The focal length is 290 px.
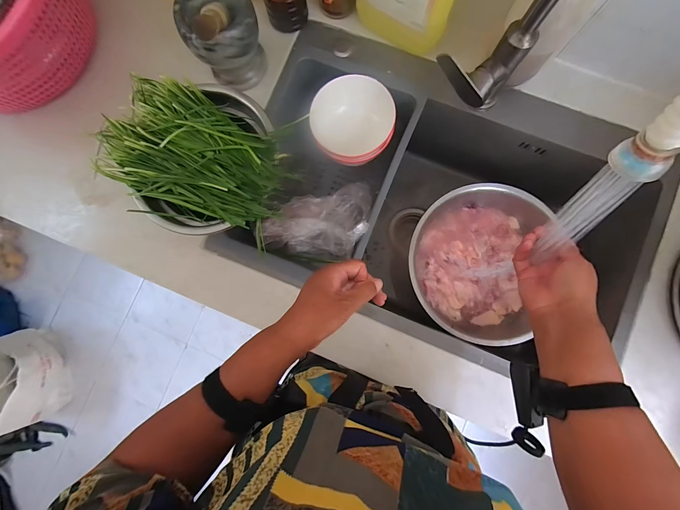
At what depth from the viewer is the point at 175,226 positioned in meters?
0.410

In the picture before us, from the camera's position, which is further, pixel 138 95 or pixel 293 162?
pixel 293 162

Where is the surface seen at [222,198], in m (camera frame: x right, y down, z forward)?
(-0.156, -0.075, 0.390)

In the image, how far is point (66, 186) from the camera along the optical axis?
54.0 cm

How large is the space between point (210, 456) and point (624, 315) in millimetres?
573

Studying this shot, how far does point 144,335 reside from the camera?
1322 millimetres

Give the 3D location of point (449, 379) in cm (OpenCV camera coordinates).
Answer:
(16.7, 18.9, 44.8)

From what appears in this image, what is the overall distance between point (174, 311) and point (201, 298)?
0.980 m

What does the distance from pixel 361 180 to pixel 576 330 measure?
15.58 inches

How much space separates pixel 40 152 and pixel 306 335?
59.6 cm

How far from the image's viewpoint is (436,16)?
413mm

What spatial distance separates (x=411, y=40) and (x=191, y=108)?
1.125 feet

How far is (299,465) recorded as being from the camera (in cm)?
22.5

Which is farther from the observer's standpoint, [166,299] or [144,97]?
[166,299]

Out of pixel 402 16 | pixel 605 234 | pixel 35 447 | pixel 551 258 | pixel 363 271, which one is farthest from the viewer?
pixel 35 447

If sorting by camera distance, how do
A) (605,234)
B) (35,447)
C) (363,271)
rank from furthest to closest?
1. (35,447)
2. (605,234)
3. (363,271)

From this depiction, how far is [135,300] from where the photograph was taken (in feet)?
4.347

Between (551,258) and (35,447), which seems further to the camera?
(35,447)

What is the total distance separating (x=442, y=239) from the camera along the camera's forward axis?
1.973 ft

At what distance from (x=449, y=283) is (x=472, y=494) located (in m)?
0.384

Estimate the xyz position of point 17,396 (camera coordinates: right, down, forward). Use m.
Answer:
(-1.182, 0.520, 1.078)

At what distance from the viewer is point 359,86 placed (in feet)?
1.601

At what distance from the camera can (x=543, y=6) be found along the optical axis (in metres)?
0.325
